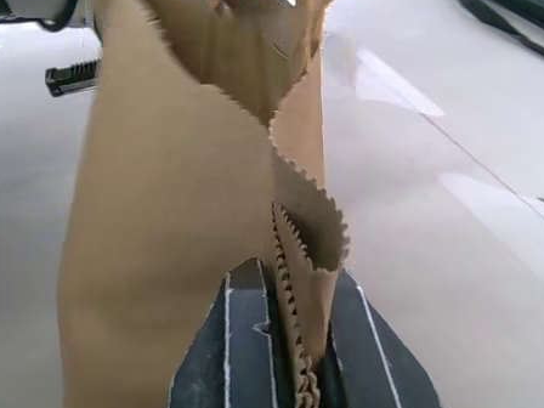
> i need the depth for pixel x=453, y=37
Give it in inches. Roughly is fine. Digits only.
21
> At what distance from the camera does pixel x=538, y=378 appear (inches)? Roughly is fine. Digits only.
9
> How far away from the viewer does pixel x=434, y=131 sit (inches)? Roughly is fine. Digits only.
15
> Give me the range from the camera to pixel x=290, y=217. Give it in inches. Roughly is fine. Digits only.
3
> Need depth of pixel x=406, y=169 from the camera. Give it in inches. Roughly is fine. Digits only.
13
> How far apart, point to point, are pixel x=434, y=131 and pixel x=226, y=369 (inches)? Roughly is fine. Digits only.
14
